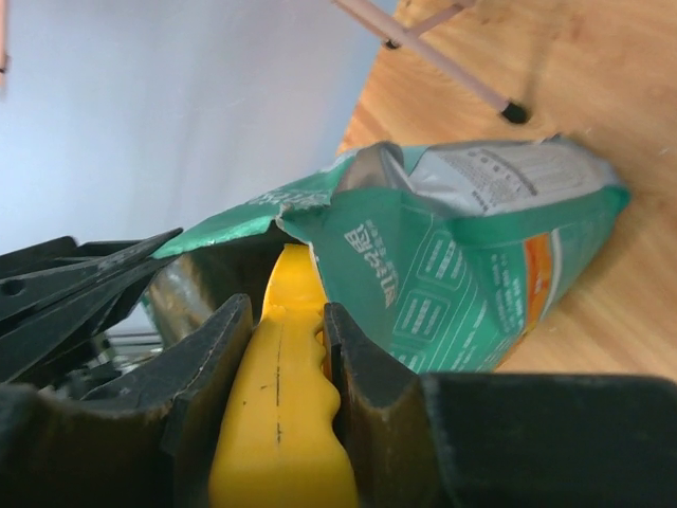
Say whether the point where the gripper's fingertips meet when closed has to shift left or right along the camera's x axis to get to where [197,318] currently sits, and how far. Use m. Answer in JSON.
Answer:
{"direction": "left", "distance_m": 0.063}

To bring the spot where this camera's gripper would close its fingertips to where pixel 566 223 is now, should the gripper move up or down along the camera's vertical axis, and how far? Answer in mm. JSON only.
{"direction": "up", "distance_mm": 38}

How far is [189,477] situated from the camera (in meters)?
0.068

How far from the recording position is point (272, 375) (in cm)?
9.4

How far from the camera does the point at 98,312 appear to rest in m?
0.234

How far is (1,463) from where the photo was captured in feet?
0.102

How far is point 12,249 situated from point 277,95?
19.02 inches

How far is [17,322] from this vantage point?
7.84 inches

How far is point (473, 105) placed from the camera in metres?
0.528

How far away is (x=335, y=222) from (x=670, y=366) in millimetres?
318

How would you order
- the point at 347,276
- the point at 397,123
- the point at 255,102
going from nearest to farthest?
1. the point at 347,276
2. the point at 397,123
3. the point at 255,102

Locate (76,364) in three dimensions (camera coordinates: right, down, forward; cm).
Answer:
(-14.7, 6.2, 24.4)

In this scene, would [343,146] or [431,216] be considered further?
[343,146]

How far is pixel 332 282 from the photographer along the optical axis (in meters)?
0.177

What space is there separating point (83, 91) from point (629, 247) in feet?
2.112

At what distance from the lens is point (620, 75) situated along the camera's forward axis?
0.397 metres

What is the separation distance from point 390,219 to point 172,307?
13.2 cm

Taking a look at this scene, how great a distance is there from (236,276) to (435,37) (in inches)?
18.33

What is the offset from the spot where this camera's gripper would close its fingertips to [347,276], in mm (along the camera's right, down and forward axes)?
(20, -8, 40)

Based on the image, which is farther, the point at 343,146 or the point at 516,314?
the point at 343,146

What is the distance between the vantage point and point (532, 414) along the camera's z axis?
0.109 ft

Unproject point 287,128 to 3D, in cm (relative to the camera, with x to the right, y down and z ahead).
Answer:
(-8.5, -20.5, 73.7)

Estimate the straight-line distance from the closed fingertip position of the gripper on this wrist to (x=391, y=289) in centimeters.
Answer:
8.3

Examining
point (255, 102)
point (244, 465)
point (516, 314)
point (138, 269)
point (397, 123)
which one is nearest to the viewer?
point (244, 465)

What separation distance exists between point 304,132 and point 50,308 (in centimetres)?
60.1

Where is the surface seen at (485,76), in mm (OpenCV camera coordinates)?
(162, -198, 516)
